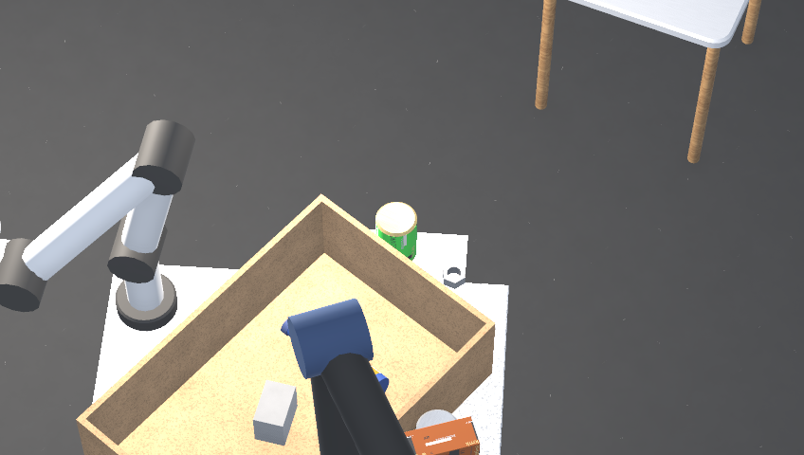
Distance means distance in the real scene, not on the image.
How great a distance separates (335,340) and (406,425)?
770 mm

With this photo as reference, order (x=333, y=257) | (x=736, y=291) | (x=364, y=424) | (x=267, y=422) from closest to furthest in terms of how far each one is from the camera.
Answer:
(x=364, y=424), (x=267, y=422), (x=333, y=257), (x=736, y=291)

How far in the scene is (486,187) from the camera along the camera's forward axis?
535.4 cm

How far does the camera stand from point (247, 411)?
404.9 centimetres

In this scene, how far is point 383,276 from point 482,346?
0.830 feet

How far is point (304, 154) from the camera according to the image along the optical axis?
5.40 m

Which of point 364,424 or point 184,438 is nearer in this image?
point 364,424

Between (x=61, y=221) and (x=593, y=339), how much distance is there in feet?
5.52

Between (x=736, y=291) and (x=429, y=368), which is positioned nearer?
(x=429, y=368)

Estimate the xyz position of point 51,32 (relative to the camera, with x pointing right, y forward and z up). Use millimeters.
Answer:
(-840, 5598, 467)

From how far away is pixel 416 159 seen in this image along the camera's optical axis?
539.6 cm

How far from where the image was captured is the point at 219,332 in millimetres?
4070

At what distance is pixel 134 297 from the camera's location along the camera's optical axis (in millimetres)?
4091

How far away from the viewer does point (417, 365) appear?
13.453 ft

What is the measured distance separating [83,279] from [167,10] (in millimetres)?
778

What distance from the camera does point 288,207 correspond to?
17.462 feet

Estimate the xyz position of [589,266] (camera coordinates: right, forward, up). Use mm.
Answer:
(420, 5236, -88)
